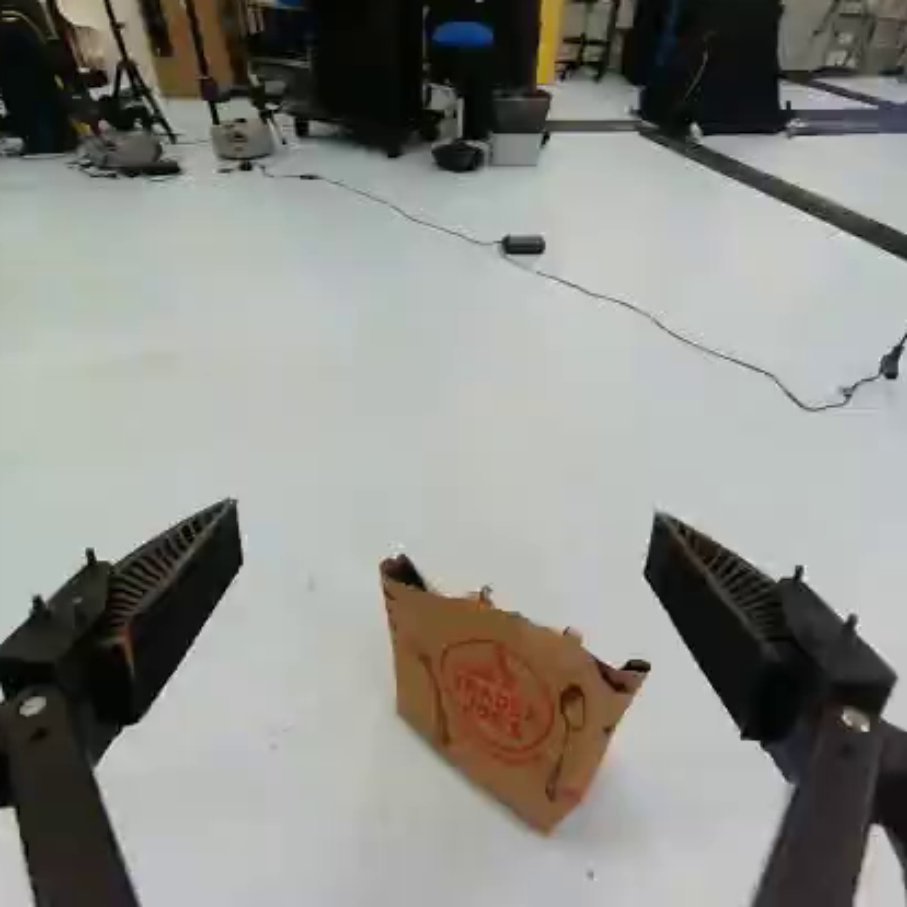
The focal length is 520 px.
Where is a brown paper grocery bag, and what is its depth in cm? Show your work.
Position in the image: (496, 713)
Edge pixels: (393, 654), (605, 753)
Span in pixels = sqrt((605 - 393)^2 + (753 - 654)^2) = 234 px
Real span: about 32.8 cm
Depth = focal length * real span / span in pixels = 520 * 32.8 / 234 = 72.9 cm
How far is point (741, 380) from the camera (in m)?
1.604
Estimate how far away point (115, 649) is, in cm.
11.5
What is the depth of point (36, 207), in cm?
249.2
